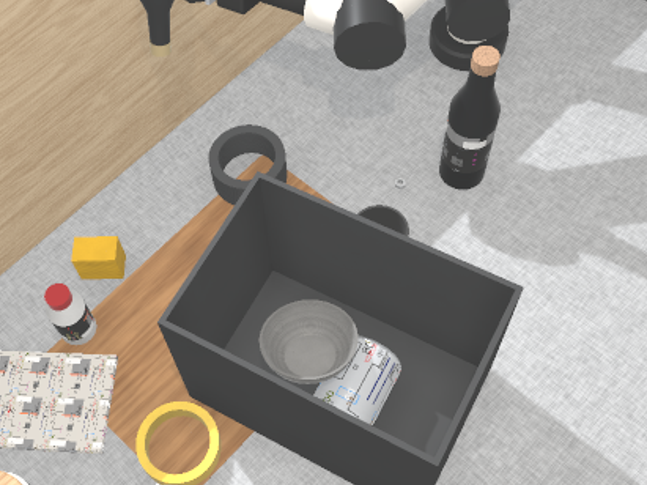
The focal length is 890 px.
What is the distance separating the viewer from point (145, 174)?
122.2cm

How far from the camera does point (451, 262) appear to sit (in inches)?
35.51

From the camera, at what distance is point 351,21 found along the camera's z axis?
1016 mm

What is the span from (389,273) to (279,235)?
0.144 m

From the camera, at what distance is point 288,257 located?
1.086 m

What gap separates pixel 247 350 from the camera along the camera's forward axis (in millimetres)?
1090

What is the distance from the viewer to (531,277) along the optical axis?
113.5 cm

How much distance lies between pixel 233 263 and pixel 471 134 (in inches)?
13.10

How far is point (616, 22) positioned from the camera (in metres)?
1.334

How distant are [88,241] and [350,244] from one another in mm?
352

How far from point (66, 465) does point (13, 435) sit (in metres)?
0.075

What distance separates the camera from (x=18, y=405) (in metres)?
1.052

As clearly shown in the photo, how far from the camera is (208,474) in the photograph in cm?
101.6

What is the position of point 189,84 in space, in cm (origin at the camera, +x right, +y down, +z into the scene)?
(-24.2, -28.6, 160.5)

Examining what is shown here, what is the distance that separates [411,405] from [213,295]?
27.2 cm

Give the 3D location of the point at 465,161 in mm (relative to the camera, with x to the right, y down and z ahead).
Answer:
(178, -102, 1142)

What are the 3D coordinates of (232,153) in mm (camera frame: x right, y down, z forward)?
(-125, -122, 1220)
